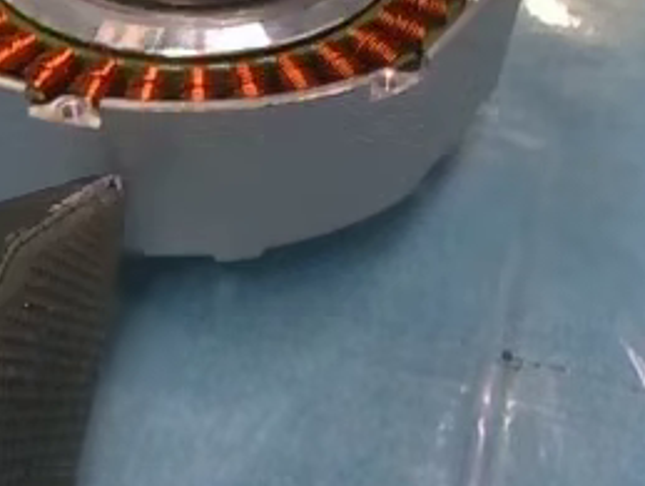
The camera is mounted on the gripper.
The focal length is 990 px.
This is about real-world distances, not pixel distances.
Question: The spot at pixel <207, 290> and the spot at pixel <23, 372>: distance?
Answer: 6.1 cm or so.

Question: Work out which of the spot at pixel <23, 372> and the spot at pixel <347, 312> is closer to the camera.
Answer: The spot at pixel <23, 372> is closer to the camera.

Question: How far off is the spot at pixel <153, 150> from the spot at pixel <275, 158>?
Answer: My estimate is 1.3 cm.

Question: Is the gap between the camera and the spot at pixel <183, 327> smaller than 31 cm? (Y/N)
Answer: Y

